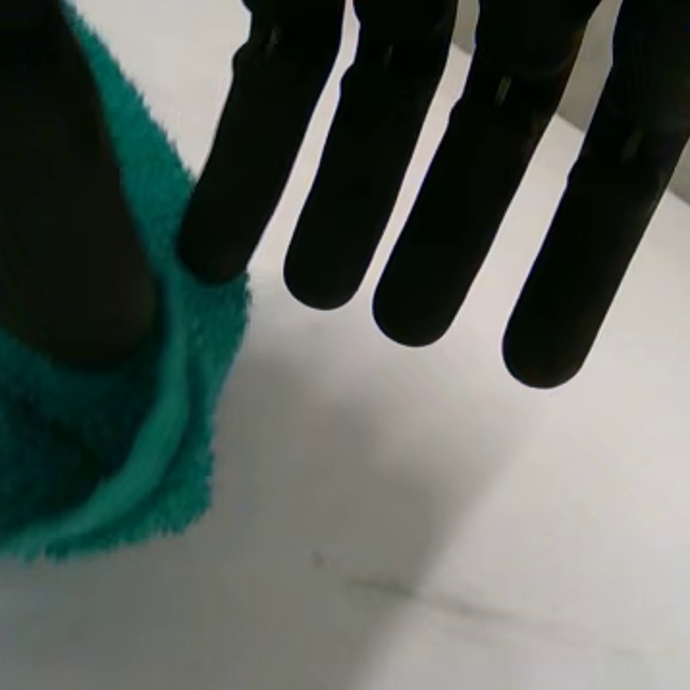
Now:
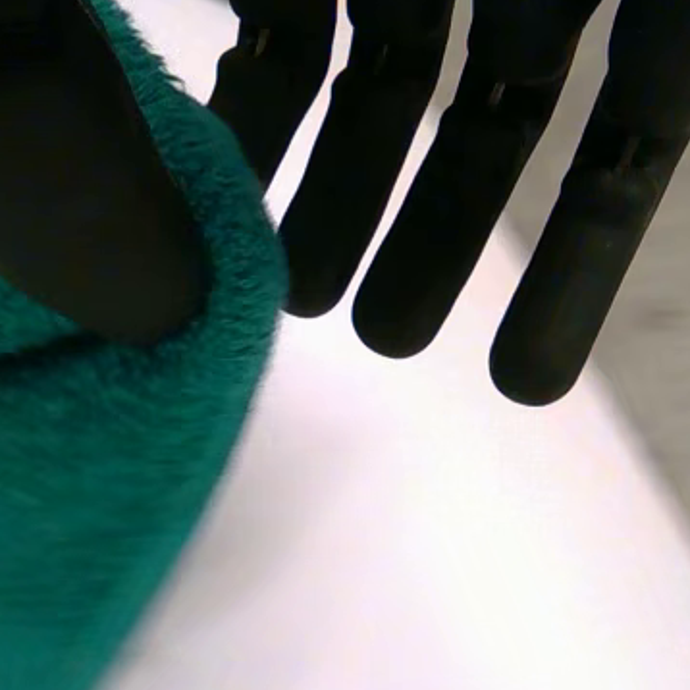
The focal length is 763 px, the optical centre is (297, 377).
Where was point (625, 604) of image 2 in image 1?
out of view
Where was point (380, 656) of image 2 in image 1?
out of view
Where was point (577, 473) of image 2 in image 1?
out of view
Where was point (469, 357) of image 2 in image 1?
hidden
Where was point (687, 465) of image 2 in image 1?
out of view
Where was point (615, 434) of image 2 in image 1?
out of view
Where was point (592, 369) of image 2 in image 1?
out of view
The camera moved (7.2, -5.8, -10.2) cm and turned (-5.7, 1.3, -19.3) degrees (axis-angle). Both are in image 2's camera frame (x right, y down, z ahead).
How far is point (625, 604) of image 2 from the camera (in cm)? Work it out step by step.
Match in image 1: out of view, so can't triangulate
Estimated depth: about 49.9 cm
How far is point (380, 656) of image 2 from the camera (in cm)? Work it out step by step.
Match in image 1: out of view, so can't triangulate
Estimated depth: about 34.2 cm
